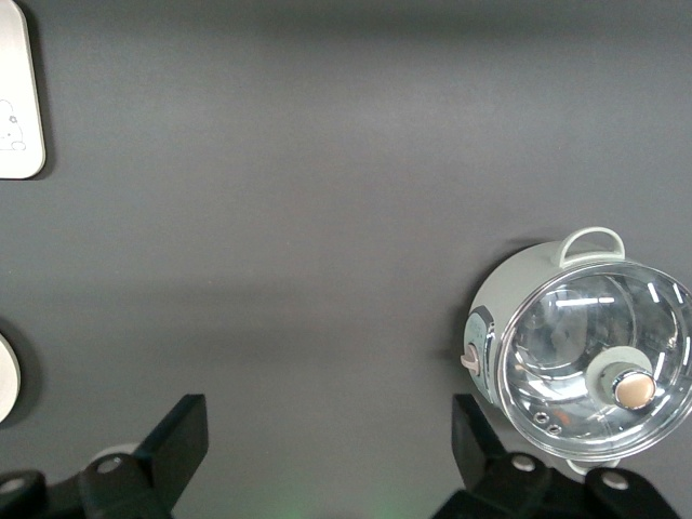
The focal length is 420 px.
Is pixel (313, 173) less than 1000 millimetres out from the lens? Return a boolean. true
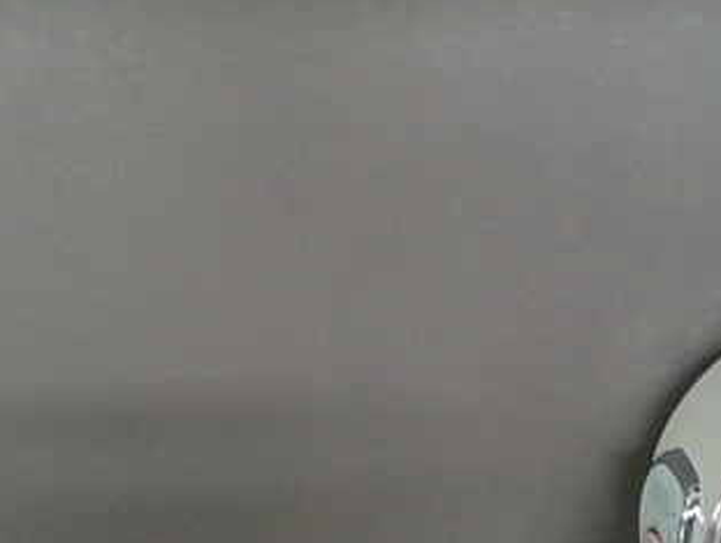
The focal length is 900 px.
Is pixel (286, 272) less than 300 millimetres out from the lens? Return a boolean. false
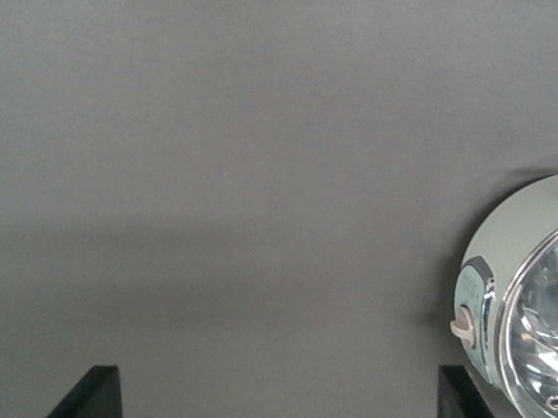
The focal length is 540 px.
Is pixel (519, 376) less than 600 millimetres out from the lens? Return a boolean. true
